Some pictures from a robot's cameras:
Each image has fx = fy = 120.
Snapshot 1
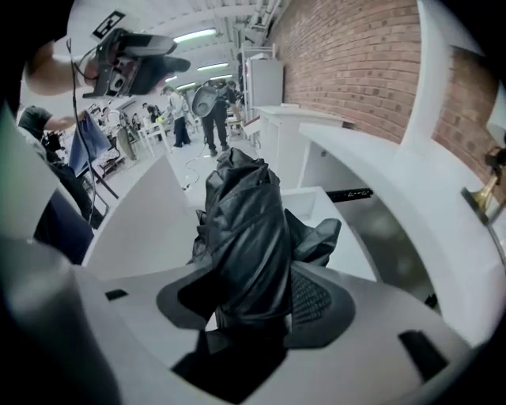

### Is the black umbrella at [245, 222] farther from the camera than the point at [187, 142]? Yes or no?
no

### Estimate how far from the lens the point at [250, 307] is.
8.1 cm

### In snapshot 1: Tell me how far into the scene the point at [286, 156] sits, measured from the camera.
78.0 cm

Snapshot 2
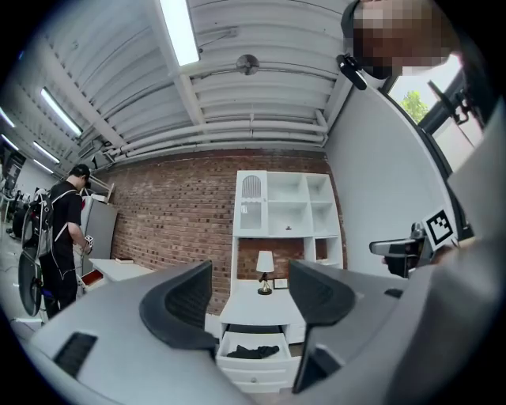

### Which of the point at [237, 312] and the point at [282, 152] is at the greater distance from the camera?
the point at [282, 152]

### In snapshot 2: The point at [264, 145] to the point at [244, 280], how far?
177.5 cm

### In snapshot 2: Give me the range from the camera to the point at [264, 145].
171.0 cm

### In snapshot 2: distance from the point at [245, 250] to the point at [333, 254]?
91.5 cm

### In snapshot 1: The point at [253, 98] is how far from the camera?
159.5 cm

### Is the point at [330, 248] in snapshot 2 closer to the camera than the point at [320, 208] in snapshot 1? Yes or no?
no

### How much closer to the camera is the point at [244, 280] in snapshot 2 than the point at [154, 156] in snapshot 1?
128.3 cm

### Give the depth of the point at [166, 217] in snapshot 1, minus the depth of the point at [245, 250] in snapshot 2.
-106.6 cm

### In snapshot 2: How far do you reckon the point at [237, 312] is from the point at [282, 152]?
187.9 cm

